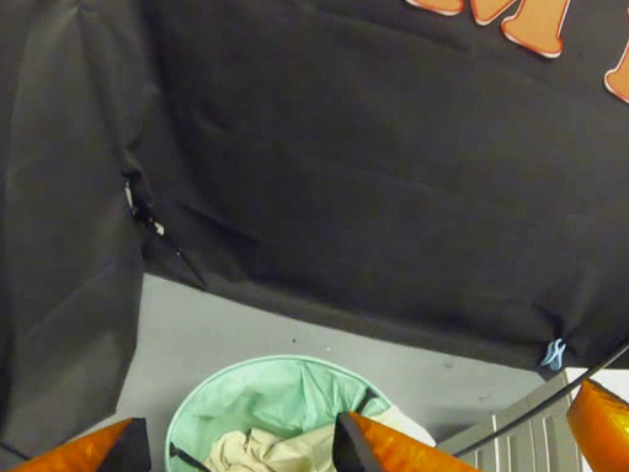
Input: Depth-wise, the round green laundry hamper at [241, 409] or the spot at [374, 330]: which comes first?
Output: round green laundry hamper at [241, 409]
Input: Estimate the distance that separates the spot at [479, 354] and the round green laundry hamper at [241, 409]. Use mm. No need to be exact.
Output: 988
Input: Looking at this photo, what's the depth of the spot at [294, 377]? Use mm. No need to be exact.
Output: 682
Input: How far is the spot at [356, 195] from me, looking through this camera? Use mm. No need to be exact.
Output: 947
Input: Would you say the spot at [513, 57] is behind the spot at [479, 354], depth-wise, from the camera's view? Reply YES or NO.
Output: NO
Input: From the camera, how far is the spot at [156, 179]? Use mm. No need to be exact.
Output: 963
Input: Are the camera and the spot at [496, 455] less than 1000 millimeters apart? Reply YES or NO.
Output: YES
